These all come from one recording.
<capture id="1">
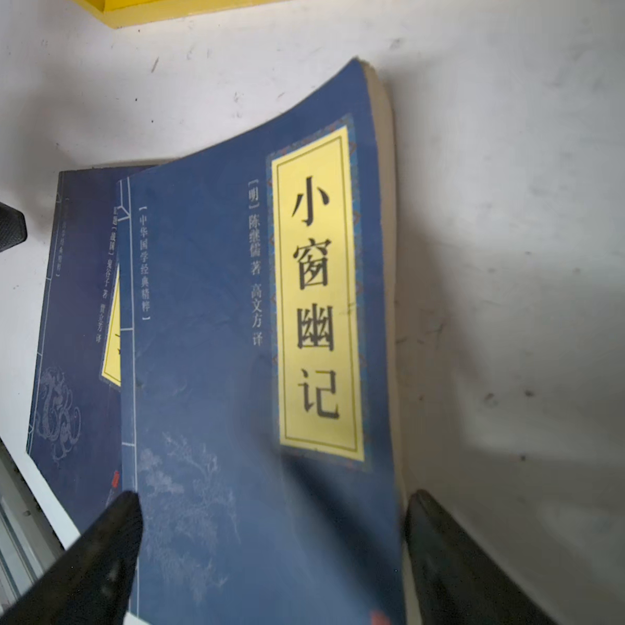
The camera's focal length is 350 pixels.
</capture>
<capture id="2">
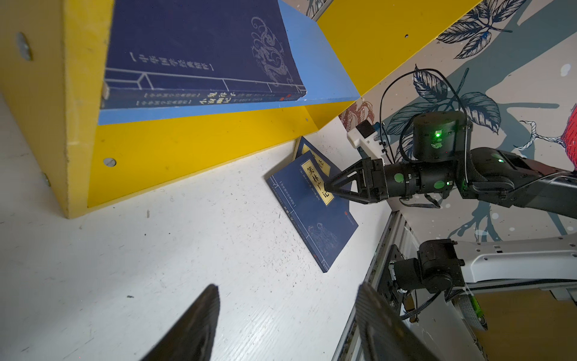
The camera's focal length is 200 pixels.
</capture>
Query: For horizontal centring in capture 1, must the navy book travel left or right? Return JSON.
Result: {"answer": "right"}
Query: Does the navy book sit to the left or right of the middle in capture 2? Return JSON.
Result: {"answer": "left"}
